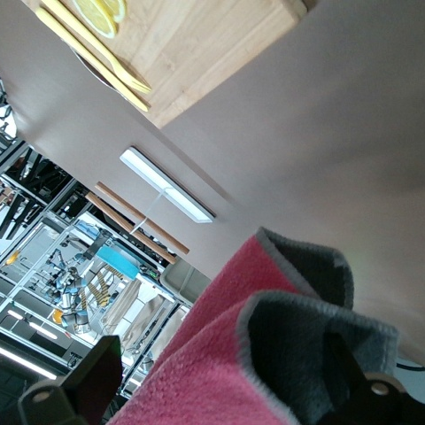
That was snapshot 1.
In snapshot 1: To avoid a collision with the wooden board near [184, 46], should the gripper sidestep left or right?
Right

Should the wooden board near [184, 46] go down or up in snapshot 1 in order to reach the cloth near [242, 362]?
Down

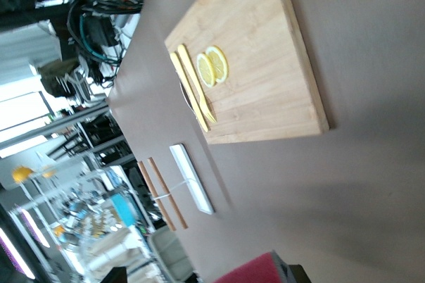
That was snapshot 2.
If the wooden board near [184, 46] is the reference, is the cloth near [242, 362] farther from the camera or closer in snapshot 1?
Closer

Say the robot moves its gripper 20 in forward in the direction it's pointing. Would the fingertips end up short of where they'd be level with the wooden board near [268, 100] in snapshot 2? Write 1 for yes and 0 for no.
0

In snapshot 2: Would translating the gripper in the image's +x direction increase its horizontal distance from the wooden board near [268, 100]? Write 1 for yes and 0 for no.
0

